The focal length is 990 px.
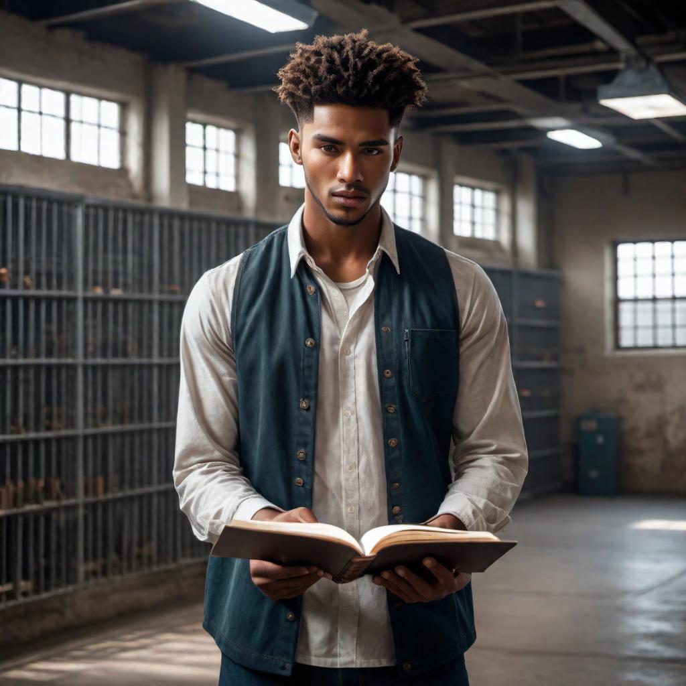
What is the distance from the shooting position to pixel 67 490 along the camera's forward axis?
6.53m

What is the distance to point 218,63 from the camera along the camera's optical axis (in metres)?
8.13

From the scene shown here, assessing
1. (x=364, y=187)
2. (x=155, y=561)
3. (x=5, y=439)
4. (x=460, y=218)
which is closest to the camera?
(x=364, y=187)

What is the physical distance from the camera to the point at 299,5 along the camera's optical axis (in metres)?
5.40

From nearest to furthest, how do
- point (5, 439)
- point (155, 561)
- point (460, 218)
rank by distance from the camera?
1. point (5, 439)
2. point (155, 561)
3. point (460, 218)

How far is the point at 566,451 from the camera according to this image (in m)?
13.0

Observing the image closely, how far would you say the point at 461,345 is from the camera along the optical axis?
1.89 m

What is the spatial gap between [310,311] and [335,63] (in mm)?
453

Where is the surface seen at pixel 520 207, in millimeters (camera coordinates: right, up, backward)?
(2267, 1736, -12656)

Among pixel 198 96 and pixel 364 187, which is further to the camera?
pixel 198 96

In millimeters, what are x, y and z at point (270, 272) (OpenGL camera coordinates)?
(-138, 134, -1890)

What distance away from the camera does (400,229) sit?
1.97 m

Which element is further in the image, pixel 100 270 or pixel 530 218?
pixel 530 218

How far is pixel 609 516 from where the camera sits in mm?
10859

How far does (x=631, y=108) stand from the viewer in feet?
25.2

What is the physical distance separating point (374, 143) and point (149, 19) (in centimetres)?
589

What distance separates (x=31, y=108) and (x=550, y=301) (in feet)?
25.5

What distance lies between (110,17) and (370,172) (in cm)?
584

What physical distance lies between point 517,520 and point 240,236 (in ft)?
15.5

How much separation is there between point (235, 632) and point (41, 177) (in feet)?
18.3

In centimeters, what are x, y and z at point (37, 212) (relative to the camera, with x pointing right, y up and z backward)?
(-195, 84, -632)

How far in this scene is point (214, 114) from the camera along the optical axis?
8234 mm

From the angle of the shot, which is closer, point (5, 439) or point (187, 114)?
point (5, 439)
